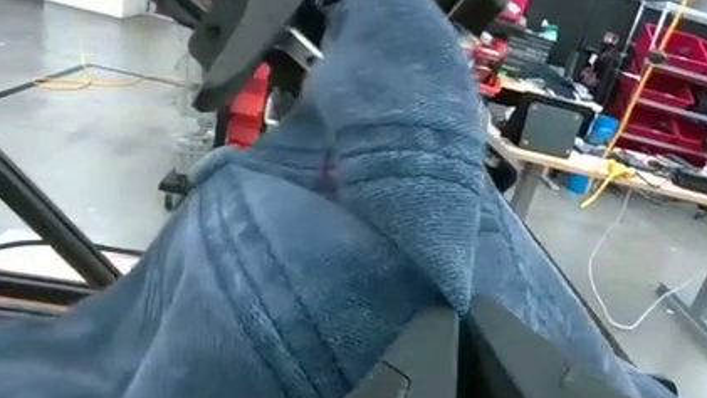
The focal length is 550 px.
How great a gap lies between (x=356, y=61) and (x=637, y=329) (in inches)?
115.15

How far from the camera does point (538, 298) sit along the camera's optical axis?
0.366 feet

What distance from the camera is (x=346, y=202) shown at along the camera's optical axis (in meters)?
0.12

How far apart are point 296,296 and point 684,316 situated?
3303 mm

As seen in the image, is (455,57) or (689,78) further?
(689,78)

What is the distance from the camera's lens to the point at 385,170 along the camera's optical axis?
0.374 ft

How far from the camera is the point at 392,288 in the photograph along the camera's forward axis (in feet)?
0.34

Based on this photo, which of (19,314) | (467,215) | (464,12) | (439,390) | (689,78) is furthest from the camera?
(689,78)

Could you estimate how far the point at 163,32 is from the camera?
18.247ft

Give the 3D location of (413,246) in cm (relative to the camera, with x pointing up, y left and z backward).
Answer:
(-0.9, -1.2, -10.5)

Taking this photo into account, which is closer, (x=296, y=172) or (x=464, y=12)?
(x=296, y=172)

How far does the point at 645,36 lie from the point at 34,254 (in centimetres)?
488.2

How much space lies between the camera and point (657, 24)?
450.9cm

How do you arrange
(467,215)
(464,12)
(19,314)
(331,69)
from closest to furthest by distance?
(467,215) < (331,69) < (464,12) < (19,314)

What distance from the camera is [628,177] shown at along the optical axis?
7.066ft

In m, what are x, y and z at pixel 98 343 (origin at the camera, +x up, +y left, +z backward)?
(-0.037, 0.064, -0.142)

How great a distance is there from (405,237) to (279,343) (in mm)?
31

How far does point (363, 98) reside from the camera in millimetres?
123

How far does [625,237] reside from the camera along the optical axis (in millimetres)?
3711

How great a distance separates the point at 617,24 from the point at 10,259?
4942 millimetres

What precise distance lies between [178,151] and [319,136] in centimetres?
283.1

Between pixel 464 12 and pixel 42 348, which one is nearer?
pixel 42 348

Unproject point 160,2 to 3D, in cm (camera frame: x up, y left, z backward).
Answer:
(8.8, 8.6, -25.7)
